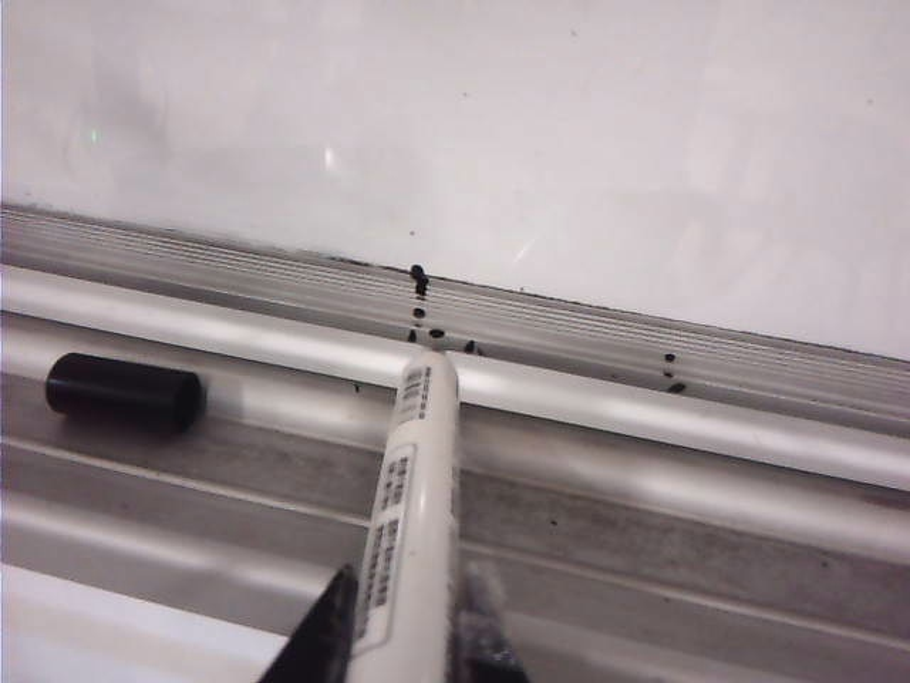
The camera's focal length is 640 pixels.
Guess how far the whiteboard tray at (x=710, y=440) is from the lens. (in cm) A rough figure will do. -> 16 centimetres.
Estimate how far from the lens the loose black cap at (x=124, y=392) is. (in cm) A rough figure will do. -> 16 centimetres.
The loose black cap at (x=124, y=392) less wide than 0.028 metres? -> Yes.
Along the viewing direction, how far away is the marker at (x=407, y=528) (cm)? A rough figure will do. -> 10 centimetres.
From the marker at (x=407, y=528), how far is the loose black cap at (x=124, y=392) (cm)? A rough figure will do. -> 9 centimetres.
